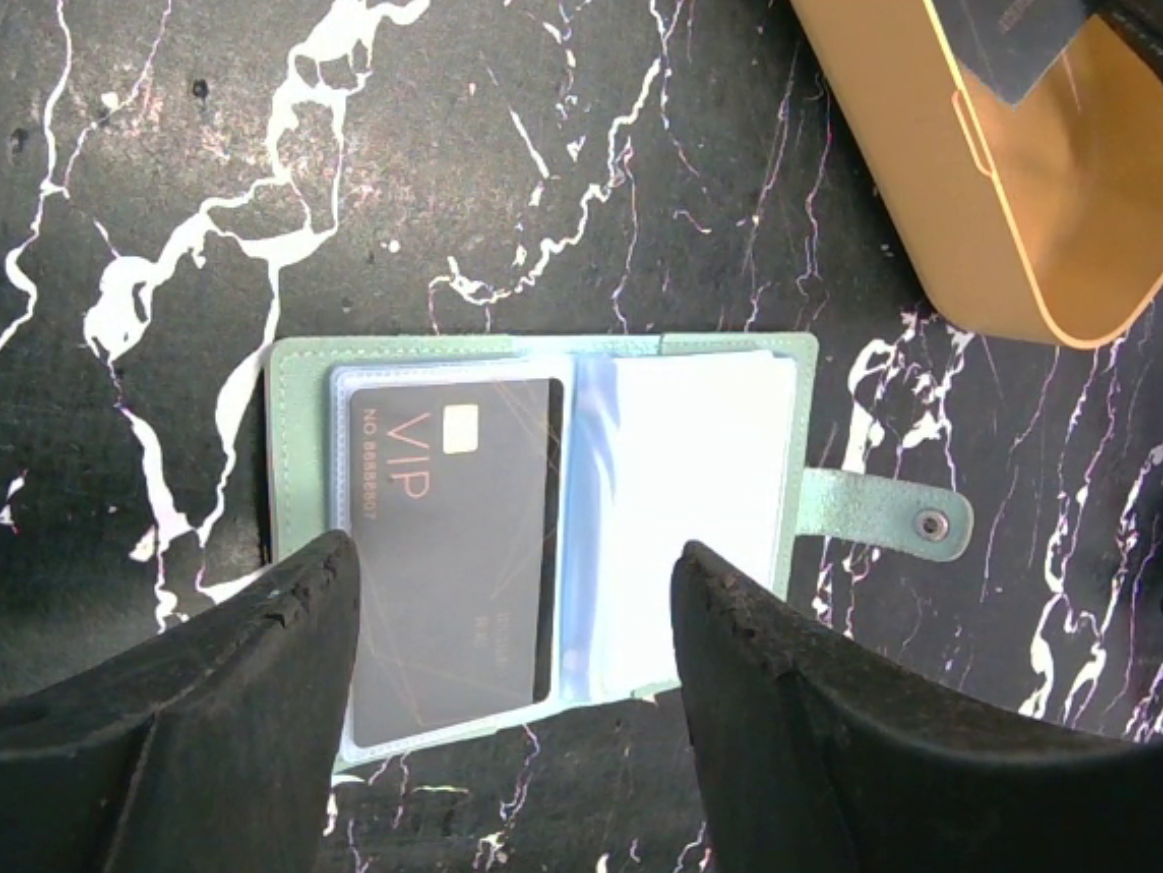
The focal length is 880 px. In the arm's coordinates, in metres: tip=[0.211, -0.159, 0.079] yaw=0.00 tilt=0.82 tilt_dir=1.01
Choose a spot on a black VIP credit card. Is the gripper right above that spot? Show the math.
Black VIP credit card: at (448, 454)
Going straight down, the gripper lands at: (392, 486)
Gap right in the image ~ 0.014 m
Gap up in the image ~ 0.006 m
Image right, in the arm's axes = (cos(yaw), sin(yaw)) = (cos(0.00), sin(0.00)) = (1.000, 0.000)
Image up, in the arm's axes = (-sin(yaw), cos(yaw)) = (0.000, 1.000)
Move = gap right * image right + gap up * image up = 0.014 * (1.000, 0.000) + 0.006 * (0.000, 1.000) = (0.014, 0.006) m
Goal = tip + move = (0.211, -0.159) + (0.014, 0.006) = (0.225, -0.153) m
Distance to move = sqrt(0.014**2 + 0.006**2) = 0.015 m
Lined up (within 0.02 m)? 0.015 < 0.02, so yes
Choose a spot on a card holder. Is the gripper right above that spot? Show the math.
Card holder: at (669, 469)
Going straight down, the gripper lands at: (392, 486)
Gap right in the image ~ 0.077 m
Gap up in the image ~ -0.004 m
Image right, in the arm's axes = (cos(yaw), sin(yaw)) = (cos(0.00), sin(0.00)) = (1.000, 0.000)
Image up, in the arm's axes = (-sin(yaw), cos(yaw)) = (0.000, 1.000)
Move = gap right * image right + gap up * image up = 0.077 * (1.000, 0.000) + (-0.004) * (0.000, 1.000) = (0.077, -0.004) m
Goal = tip + move = (0.211, -0.159) + (0.077, -0.004) = (0.288, -0.163) m
Distance to move = sqrt(0.077**2 + (-0.004)**2) = 0.077 m
Lined up (within 0.02 m)? 0.077 >= 0.02, so no
